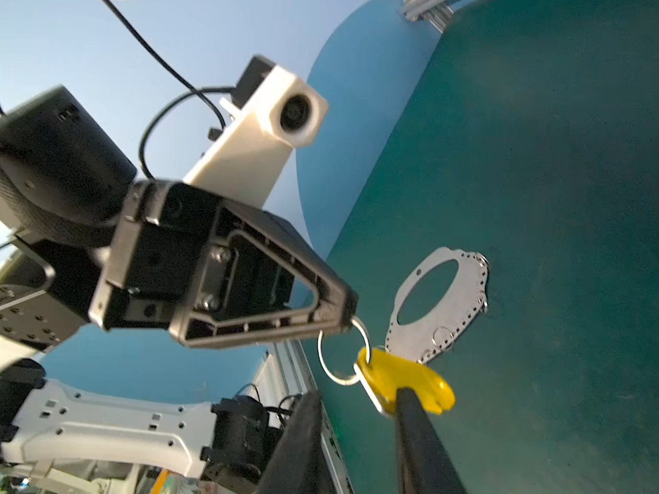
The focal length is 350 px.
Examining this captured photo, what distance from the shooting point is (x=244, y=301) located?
6.59 inches

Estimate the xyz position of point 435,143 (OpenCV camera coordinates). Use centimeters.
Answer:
(18.0, -16.4, 56.4)

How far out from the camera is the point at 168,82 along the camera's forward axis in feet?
2.062

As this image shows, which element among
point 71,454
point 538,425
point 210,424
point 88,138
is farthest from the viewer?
point 210,424

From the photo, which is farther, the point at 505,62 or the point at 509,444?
the point at 505,62

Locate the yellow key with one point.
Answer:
(414, 383)

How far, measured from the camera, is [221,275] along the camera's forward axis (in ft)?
0.545

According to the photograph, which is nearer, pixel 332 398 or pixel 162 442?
pixel 162 442

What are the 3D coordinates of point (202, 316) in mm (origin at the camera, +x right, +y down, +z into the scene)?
(-54, 27, 161)

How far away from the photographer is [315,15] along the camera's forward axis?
2.162ft

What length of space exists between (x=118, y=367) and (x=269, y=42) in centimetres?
66.3

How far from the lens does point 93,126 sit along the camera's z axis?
20.9cm

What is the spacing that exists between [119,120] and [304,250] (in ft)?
2.052

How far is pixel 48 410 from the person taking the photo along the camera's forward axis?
0.398 meters

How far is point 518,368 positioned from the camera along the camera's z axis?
313 mm

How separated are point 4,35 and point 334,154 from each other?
56.3 centimetres

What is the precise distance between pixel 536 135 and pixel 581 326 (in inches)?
8.42

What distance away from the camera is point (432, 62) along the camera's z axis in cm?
68.8
